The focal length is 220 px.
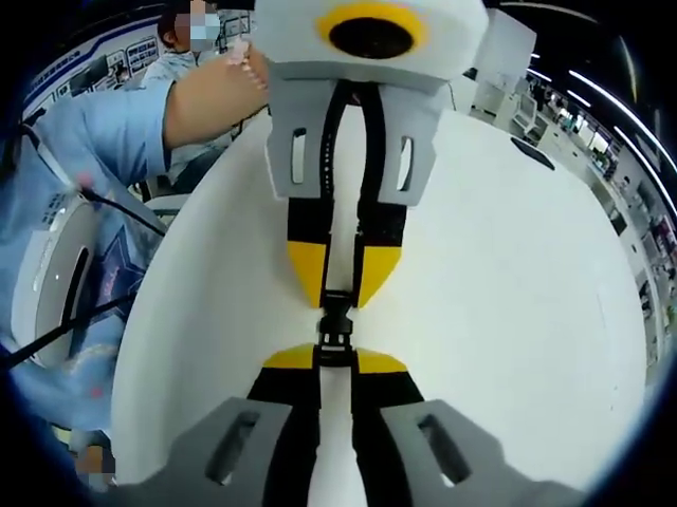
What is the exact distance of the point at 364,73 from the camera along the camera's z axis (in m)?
0.072

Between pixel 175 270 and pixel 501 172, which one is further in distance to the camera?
pixel 501 172

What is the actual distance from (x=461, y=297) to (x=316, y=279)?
0.389 ft

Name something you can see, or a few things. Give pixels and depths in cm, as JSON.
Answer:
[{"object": "buckle", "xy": [335, 329], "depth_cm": 13.6}]

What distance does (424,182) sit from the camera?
4.36 inches

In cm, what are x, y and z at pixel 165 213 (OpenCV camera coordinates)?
(-39.1, -8.4, 39.2)

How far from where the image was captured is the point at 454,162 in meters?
0.281

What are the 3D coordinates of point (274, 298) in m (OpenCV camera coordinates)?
(-0.044, 0.033, 0.148)

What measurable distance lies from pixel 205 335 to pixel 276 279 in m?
0.067

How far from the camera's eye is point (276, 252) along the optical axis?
16.9 centimetres

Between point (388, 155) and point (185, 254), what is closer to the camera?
point (388, 155)

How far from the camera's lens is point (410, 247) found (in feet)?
0.598

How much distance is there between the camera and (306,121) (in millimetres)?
91

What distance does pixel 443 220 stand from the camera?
0.206 metres

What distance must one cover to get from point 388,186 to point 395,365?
88mm

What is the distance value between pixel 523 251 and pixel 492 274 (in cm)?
7.7

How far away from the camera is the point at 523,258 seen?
0.189 m

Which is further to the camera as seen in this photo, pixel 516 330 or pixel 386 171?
pixel 516 330
